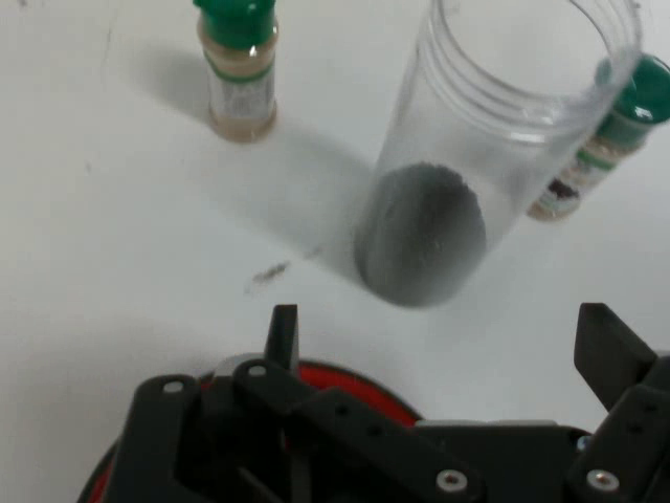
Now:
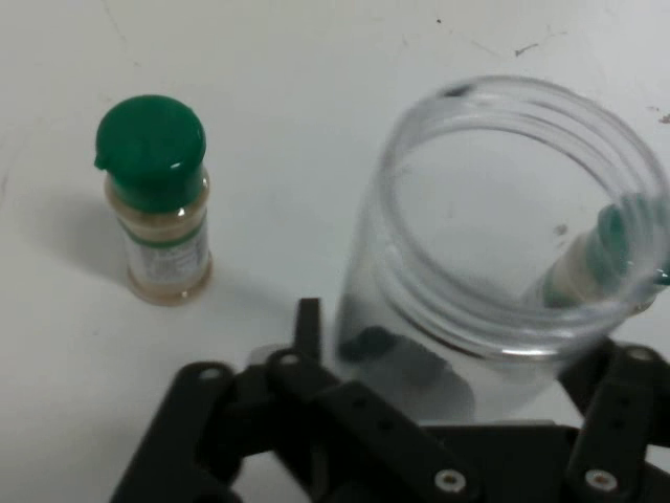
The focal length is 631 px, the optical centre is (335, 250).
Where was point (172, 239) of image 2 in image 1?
[246, 76]
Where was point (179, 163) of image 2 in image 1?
[255, 5]
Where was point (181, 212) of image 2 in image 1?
[255, 50]
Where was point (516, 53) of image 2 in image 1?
out of view
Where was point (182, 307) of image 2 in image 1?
[251, 146]
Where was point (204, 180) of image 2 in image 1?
[274, 28]
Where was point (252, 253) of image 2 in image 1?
[311, 105]
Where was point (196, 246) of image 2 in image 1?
[265, 87]
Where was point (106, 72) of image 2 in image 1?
out of view
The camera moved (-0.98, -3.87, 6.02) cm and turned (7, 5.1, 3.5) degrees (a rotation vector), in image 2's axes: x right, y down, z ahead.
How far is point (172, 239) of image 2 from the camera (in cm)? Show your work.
Same point in image 1: (246, 76)
Lens distortion: small
With the camera's turn undone = (246, 76) rotated by (-7, -5.1, -3.5) degrees = (183, 162)
Disparity in y = 162 - 239 = -77 px
Pixels from centre = 162 - 250 = -88 px
Depth = (focal length * move down - pixels from centre * move ahead) / disparity = (631 * (-3.87) - (-88) * 6.02) / (-77) = (-2441.97 - (-529.76)) / (-77) = -1912.21 / (-77) = 24.8 cm
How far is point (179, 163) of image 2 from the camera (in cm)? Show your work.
Same point in image 1: (255, 5)
Lens distortion: small
With the camera's turn undone = (255, 5) rotated by (-7, -5.1, -3.5) degrees = (189, 94)
Disparity in y = 94 - 163 = -69 px
Pixels from centre = 94 - 250 = -156 px
Depth = (focal length * move down - pixels from centre * move ahead) / disparity = (631 * (-3.87) - (-156) * 6.02) / (-69) = (-2441.97 - (-939.12)) / (-69) = -1502.85 / (-69) = 21.8 cm
